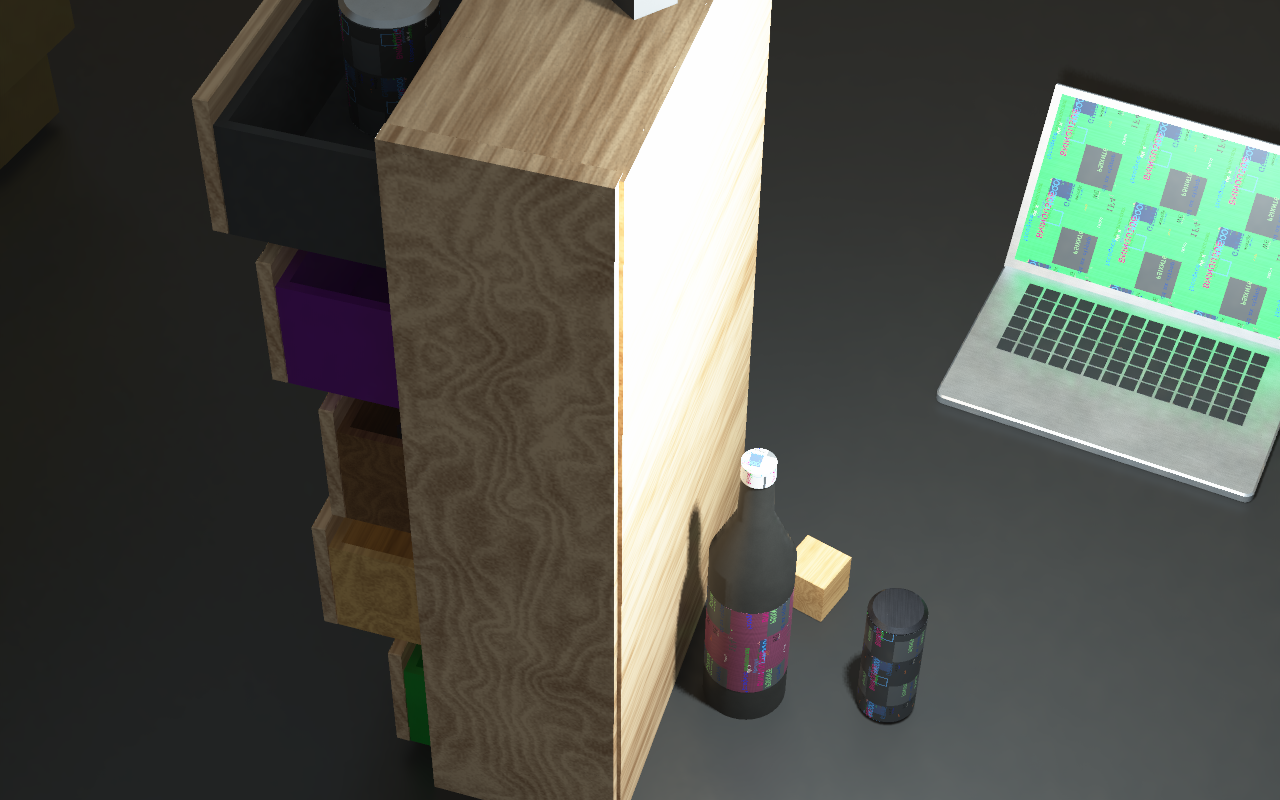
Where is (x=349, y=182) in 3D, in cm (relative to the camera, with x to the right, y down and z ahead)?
(-20.0, -15.0, 158.1)

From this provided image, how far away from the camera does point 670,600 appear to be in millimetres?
1986

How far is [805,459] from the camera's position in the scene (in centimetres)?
230.6

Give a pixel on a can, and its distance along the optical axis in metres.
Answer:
[384, 53], 1.663 metres

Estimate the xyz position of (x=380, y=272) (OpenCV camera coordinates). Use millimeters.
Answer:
(-208, -102, 1833)

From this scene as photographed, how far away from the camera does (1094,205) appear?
245.0cm

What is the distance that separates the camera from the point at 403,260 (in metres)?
1.576

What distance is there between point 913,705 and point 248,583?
63.9cm

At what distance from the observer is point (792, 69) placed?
276.1 centimetres

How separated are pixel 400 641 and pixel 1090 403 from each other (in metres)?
0.799

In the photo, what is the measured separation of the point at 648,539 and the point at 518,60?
43.9 cm

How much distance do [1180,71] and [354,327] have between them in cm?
142.7

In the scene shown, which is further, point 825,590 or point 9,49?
point 9,49

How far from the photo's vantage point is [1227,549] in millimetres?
2226

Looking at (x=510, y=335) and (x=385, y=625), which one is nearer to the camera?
(x=510, y=335)

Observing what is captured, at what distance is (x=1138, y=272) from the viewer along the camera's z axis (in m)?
2.446

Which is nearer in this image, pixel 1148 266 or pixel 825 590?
pixel 825 590

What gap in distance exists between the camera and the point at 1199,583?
2196 millimetres
